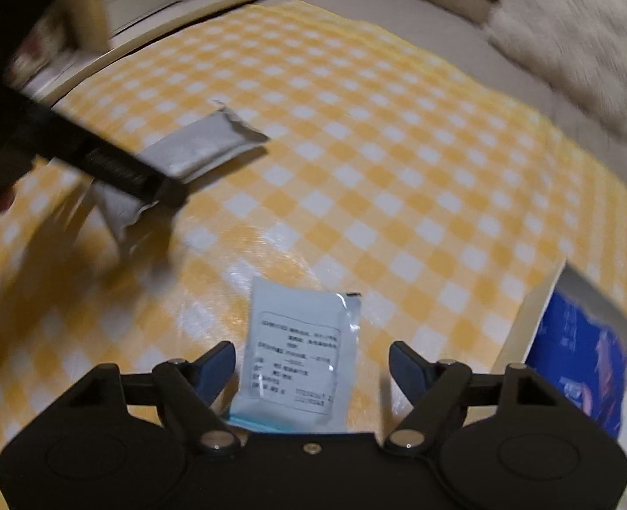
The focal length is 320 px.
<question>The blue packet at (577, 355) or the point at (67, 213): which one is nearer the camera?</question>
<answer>blue packet at (577, 355)</answer>
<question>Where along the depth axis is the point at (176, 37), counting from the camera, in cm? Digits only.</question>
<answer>36.2</answer>
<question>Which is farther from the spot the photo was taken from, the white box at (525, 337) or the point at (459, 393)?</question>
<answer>white box at (525, 337)</answer>
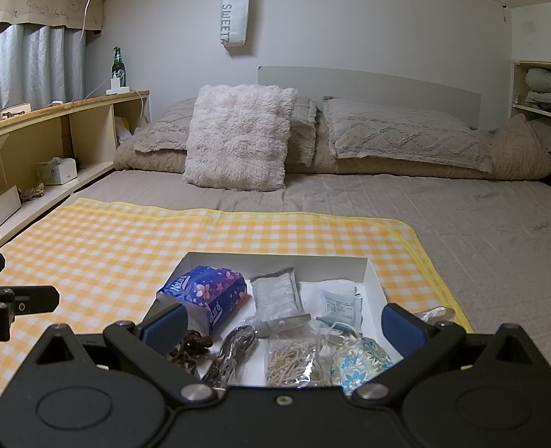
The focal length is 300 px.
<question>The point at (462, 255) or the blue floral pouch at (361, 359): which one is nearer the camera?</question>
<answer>blue floral pouch at (361, 359)</answer>
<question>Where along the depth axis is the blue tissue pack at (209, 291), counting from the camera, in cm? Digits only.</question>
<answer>39.0</answer>
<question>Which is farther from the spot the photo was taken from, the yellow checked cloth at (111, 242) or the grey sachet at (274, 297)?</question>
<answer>yellow checked cloth</answer>
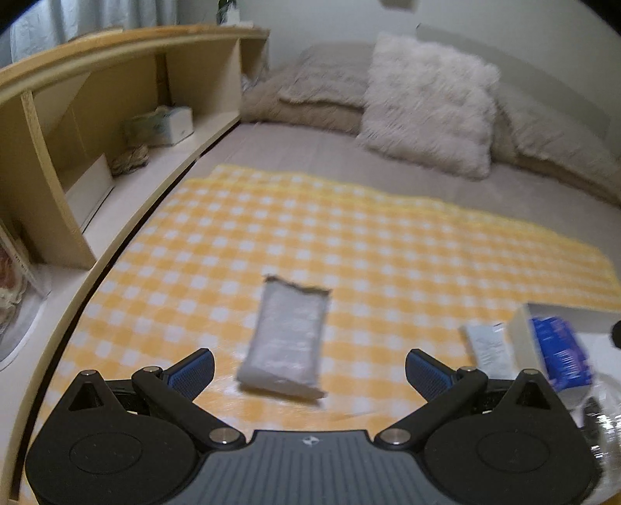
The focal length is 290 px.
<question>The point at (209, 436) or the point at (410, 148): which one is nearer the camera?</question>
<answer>point at (209, 436)</answer>
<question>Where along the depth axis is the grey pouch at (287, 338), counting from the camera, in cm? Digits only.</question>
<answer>26.8</answer>
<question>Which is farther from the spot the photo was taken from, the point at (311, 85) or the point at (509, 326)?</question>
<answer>point at (311, 85)</answer>
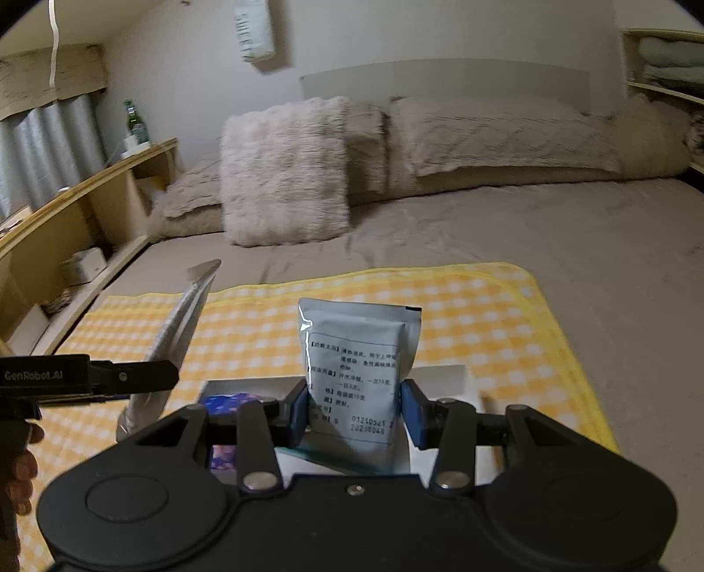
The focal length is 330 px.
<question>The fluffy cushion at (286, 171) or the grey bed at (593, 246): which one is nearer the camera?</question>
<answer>grey bed</answer>
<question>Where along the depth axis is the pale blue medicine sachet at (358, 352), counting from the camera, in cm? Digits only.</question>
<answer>12.7</answer>
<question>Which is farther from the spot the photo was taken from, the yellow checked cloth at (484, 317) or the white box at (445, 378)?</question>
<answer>yellow checked cloth</answer>
